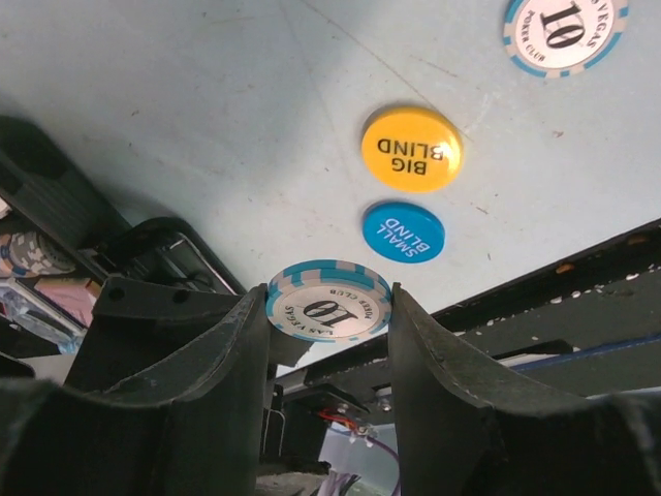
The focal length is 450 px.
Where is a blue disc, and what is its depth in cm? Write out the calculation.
Pixel: (403, 231)
Edge pixels: (362, 227), (444, 237)
Span in pixels = sqrt((444 - 362)^2 + (237 - 227)^2) = 83 px
Physical span: about 4.9 cm
Distance from the camera = focal length * physical span / span in pixels = 450 * 4.9 / 83 = 26.6 cm
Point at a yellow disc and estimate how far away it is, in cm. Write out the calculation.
Pixel: (412, 145)
Edge pixels: (362, 149), (461, 149)
Span in pixels = 461 - 362 = 99 px
Physical span: about 4.9 cm
Distance from the camera = focal length * physical span / span in pixels = 450 * 4.9 / 99 = 22.3 cm
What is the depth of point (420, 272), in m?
0.302
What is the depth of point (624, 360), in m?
0.302
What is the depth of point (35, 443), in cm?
3.6
